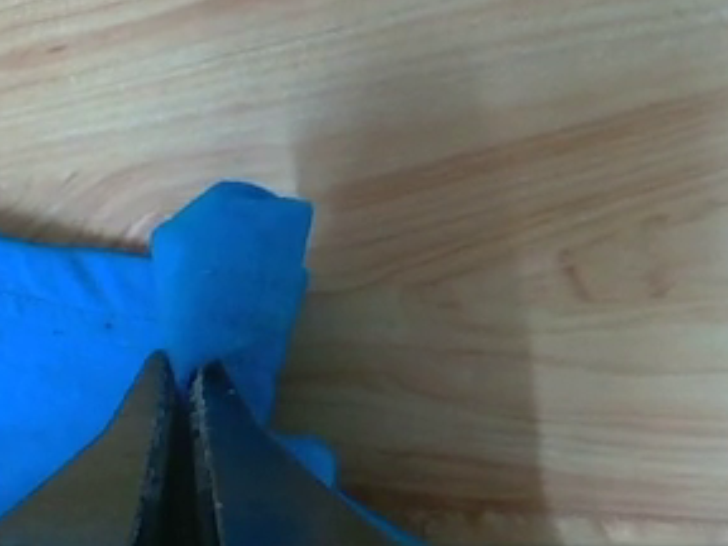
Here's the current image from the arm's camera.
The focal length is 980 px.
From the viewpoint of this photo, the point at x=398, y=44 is 17 centimetres away.
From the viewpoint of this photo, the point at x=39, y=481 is 21 centimetres away.
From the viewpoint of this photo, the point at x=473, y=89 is 17 centimetres away.
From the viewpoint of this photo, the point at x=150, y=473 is 9 centimetres away.
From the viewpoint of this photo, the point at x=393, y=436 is 19 centimetres away.
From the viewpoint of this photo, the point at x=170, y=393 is 12 centimetres away.
